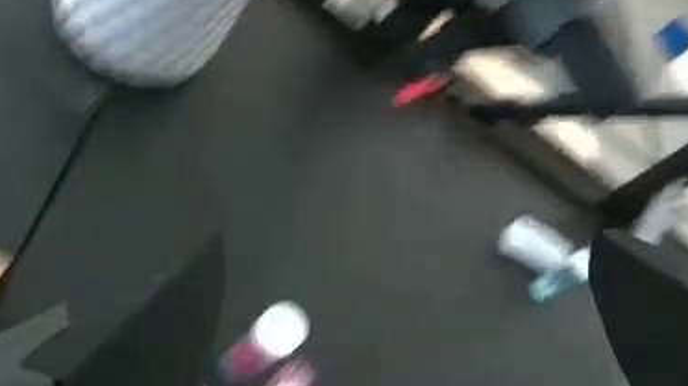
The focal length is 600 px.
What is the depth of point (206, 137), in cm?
46.1
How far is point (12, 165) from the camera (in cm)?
36.0
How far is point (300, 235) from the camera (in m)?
0.460
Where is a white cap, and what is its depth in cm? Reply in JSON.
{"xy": [283, 322], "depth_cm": 33.5}
